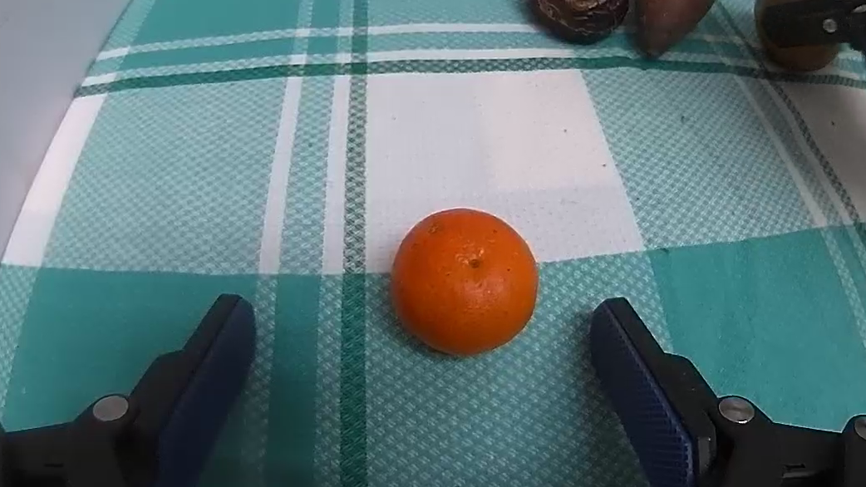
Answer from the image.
1. At a constant speed, which of the brown sweet potato or the orange seen at (464, 281) would the camera reach later if heading straight for it?
The brown sweet potato.
2. Someone named the side of the brown sweet potato that the orange seen at (464, 281) is on and got it wrong. Which side did they name, left or right?
Right.
3. If the gripper is at the image centre, which way, left or right, must it move in the image to get away from the brown sweet potato?
Left.
4. Calling sorted(objects, key=lambda o: o.y) on pixel coordinates with y pointing down, which is last, the orange seen at (464, 281) or the brown sweet potato?
The orange.
5. First claim: the brown sweet potato is nearer the camera than the orange seen at (464, 281). Second claim: the orange seen at (464, 281) is nearer the camera than the brown sweet potato. Which is false, the second claim or the first claim?
The first claim.
